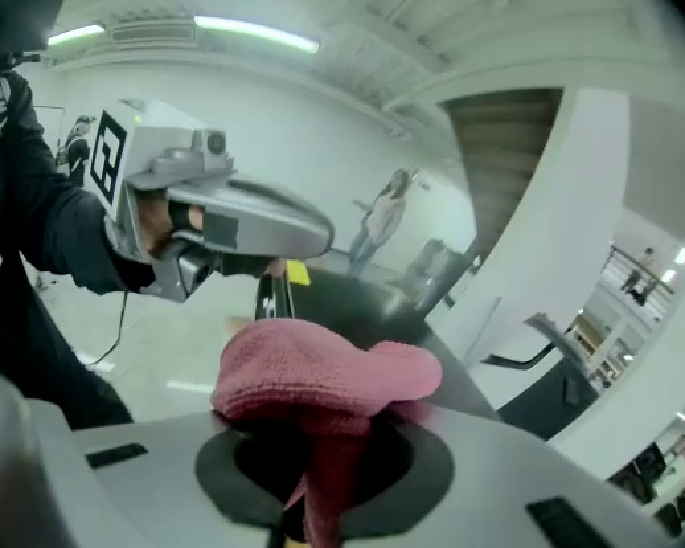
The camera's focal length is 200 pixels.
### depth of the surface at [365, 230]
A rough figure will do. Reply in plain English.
The surface at [365, 230] sits 381 centimetres from the camera.

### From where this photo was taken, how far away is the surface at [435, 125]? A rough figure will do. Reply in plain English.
From where the picture was taken, the surface at [435, 125] is about 236 centimetres away.

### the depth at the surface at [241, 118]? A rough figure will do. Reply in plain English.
The distance between the lens and the surface at [241, 118] is 235 centimetres.

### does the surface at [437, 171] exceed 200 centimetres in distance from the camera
yes

